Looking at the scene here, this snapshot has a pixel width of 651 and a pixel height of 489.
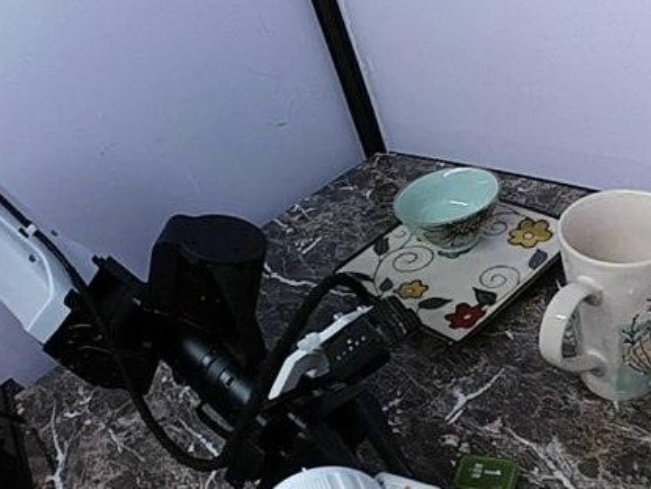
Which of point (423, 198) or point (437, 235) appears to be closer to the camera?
point (437, 235)

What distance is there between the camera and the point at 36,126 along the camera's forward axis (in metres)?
0.65

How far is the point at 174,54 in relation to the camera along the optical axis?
0.74 metres

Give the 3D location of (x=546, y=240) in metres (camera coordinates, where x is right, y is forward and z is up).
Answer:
(0.235, 0.538, 0.005)

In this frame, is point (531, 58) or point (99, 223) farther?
point (99, 223)

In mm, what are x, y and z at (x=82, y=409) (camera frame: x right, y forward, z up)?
(-289, 572, -194)

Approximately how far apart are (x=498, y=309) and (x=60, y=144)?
1.951ft

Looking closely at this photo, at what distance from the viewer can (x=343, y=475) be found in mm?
89

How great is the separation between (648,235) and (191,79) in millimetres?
651

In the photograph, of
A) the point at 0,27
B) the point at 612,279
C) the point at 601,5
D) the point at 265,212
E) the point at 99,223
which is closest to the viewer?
the point at 612,279

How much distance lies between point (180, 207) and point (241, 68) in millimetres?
237

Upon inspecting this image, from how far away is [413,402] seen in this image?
436 mm

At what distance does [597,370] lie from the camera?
349mm

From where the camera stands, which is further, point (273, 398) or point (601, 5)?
point (601, 5)

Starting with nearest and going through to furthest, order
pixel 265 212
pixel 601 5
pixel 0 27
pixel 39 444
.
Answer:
pixel 601 5 → pixel 39 444 → pixel 0 27 → pixel 265 212

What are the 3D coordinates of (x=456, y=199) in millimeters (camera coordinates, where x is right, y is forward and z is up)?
(148, 596, 51)

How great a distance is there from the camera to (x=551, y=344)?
302 mm

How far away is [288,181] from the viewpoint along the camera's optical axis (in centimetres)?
90.2

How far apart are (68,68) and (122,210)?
0.727 feet

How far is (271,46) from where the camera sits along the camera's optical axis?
0.83m

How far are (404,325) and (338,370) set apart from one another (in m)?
0.04

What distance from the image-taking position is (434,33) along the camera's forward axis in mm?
714

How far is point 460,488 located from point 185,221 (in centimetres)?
25.4
